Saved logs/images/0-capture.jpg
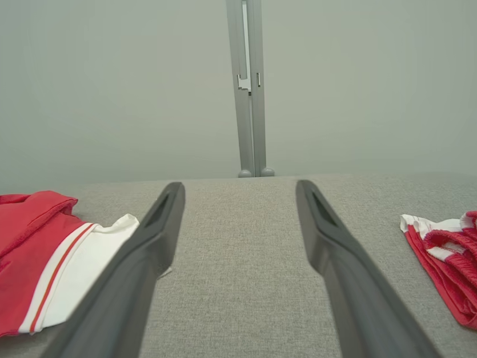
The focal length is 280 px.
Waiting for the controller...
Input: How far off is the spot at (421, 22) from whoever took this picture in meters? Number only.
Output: 0.618
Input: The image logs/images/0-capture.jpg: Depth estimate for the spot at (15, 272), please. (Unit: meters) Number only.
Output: 0.271
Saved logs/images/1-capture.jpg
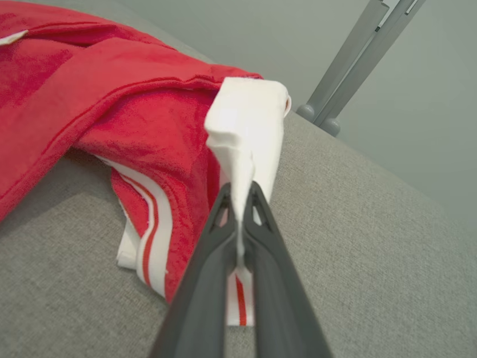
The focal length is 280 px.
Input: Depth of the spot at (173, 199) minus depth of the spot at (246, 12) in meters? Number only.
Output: -0.420
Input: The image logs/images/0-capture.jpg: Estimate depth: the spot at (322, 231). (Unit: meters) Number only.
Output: 0.083
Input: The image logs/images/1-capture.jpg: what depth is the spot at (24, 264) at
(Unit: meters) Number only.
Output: 0.139
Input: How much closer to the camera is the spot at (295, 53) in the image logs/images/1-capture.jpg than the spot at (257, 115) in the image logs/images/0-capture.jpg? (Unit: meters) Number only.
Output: 0.175
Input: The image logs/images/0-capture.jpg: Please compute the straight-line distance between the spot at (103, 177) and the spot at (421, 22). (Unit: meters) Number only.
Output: 0.930
